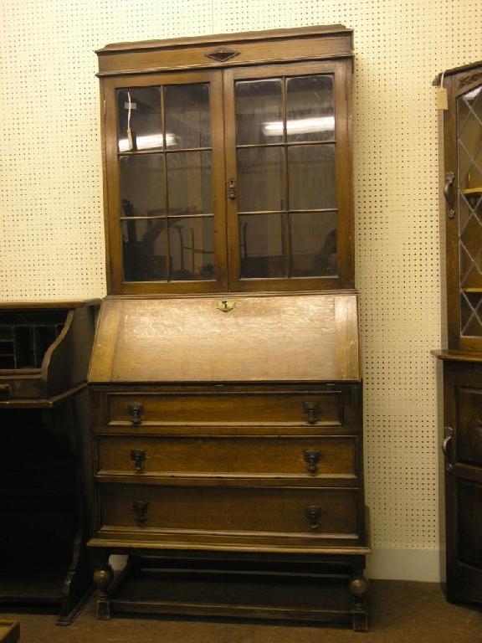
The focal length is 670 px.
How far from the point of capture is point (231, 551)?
271 cm

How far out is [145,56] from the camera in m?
2.92

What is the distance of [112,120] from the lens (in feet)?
9.68

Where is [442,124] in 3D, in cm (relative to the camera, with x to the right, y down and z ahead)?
(93, -91, 311)

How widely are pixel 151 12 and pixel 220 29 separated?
1.19 feet

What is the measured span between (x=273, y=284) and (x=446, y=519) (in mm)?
1290

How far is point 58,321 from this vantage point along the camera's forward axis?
3133 mm

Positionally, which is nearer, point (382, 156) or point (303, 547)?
point (303, 547)

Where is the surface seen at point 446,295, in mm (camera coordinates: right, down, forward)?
(935, -120, 3051)

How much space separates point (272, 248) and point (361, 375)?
0.68 meters

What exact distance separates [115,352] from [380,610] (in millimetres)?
1600

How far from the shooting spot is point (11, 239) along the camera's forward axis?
3.48m

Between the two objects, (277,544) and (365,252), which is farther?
(365,252)

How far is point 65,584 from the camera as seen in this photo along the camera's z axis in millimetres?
2943

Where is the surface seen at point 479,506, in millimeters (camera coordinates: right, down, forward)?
(999, 778, 2814)

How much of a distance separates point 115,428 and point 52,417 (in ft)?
1.00

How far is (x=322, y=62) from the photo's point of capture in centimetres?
280

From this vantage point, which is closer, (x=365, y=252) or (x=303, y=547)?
(x=303, y=547)

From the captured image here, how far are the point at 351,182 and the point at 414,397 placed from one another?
3.57 ft

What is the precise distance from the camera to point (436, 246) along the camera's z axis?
3.17 m

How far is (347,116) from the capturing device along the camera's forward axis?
9.18ft
